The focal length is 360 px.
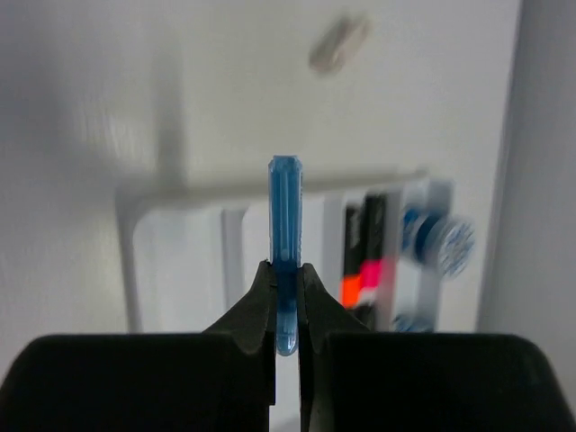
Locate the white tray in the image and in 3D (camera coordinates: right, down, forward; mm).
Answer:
(189, 191), at (-83, -23, 279)

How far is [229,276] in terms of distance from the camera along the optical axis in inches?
12.24

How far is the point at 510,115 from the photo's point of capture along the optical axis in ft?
1.77

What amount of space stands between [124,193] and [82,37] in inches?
4.05

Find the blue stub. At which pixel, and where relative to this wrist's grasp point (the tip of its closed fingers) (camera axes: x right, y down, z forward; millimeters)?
[285,207], offset (0, -26, -23)

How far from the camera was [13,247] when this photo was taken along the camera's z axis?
0.742 feet

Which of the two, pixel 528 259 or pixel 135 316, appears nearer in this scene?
pixel 135 316

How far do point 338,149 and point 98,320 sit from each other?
0.832 ft

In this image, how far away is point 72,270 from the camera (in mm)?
247

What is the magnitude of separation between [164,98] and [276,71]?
0.10 metres

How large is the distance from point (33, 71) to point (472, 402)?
0.27 meters

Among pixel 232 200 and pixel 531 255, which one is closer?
pixel 232 200

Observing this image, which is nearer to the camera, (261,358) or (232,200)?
(261,358)

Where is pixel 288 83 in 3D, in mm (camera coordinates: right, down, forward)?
(-5, -118, 304)

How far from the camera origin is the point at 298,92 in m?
0.31

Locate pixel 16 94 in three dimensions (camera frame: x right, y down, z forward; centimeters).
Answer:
(-16.7, -7.5, 21.1)

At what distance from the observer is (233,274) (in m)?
0.31

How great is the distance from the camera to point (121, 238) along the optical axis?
25.9 cm

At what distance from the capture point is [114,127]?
0.24 m
